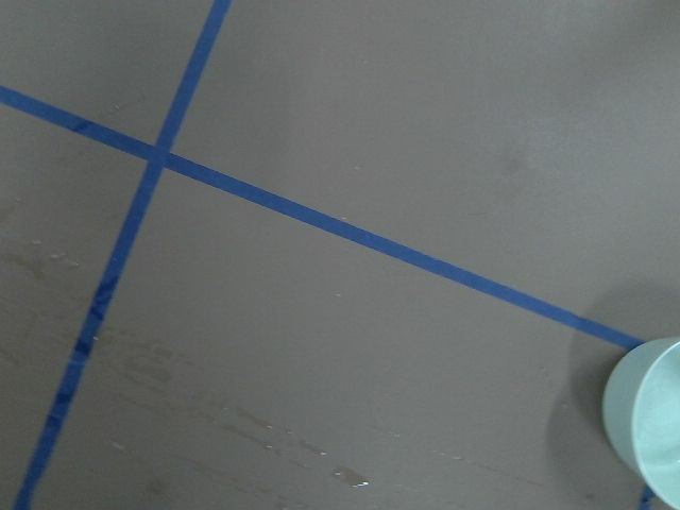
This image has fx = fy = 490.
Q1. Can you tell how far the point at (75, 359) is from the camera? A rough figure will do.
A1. 30 centimeters

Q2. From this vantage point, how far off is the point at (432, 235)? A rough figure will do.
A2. 34 centimeters

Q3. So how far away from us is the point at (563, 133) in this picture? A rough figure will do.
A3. 35 centimeters

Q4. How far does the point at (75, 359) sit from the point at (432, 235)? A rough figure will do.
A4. 24 centimeters

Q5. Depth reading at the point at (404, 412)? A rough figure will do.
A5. 33 centimeters

